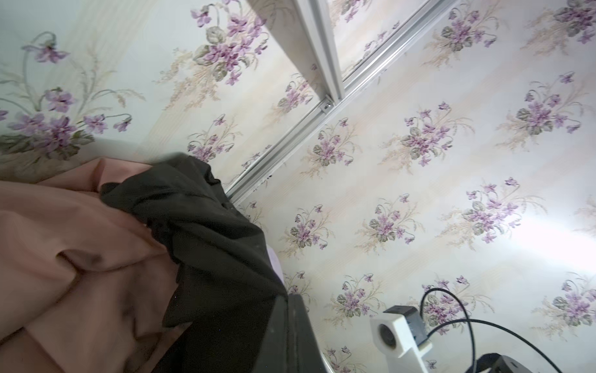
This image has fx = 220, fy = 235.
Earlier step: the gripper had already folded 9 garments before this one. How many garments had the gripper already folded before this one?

9 garments

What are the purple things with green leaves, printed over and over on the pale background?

Flowers

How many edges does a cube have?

12

Estimate how far from the lens the pink garment seen at (67, 241) is. Give it in cm.

20.2cm

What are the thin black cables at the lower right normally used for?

Carrying power or data

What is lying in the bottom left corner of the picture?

Pink cloth

Depth of the point at (59, 43) from the viewer? Give it in cm.

16.4cm

